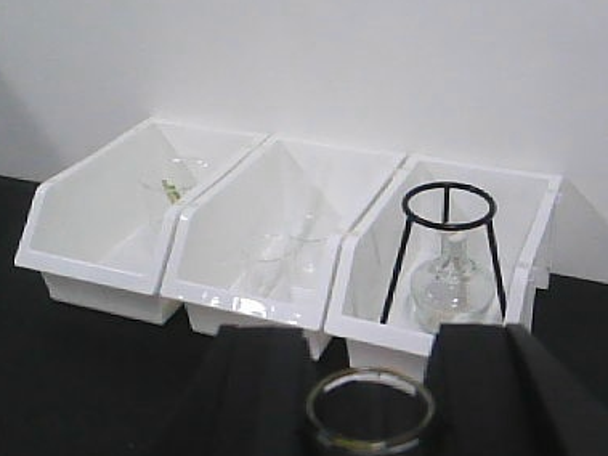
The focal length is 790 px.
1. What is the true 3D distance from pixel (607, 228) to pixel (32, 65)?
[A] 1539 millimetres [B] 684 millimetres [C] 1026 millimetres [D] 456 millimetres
B
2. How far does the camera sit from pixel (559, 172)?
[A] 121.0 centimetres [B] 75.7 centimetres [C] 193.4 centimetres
B
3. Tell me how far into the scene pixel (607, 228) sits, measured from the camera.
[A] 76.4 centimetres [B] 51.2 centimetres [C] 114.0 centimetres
A
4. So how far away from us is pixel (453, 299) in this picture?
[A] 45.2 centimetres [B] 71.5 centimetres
B
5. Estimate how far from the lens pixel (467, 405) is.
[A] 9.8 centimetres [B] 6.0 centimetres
A
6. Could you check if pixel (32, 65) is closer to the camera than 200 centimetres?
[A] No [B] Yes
B
